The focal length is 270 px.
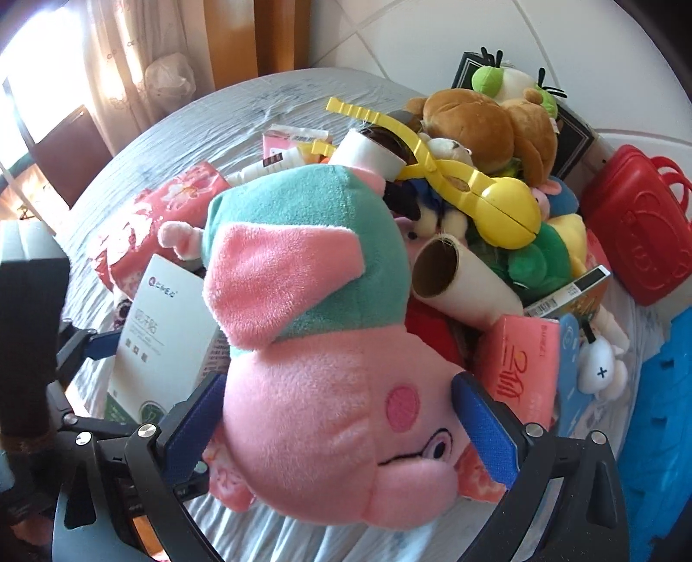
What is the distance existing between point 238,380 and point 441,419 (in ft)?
0.274

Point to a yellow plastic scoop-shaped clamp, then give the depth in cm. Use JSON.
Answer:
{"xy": [488, 193], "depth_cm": 15.4}

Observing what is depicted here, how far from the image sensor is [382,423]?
0.270ft

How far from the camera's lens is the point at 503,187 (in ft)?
0.486

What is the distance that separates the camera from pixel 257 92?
0.441 metres

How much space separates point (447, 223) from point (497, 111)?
0.572 feet

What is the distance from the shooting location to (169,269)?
0.446 ft

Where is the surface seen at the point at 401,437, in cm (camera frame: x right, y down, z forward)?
(2.2, 5.2, 8.6)

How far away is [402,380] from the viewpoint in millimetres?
91

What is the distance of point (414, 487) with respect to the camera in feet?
0.237

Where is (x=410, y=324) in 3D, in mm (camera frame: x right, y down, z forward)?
(44, 18, 160)

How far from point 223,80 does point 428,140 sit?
918mm

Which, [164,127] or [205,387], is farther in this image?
[164,127]

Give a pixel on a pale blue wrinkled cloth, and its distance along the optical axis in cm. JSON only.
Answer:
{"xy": [224, 121], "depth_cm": 38.2}

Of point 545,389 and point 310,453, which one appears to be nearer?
point 310,453

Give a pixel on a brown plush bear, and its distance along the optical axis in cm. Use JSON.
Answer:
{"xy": [484, 124], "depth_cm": 19.9}

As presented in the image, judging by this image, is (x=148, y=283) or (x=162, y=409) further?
(x=148, y=283)

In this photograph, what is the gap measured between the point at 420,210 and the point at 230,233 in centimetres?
13.4

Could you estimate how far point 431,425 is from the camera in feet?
0.314

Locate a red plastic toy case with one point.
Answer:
(640, 234)

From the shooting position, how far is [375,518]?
0.071 meters
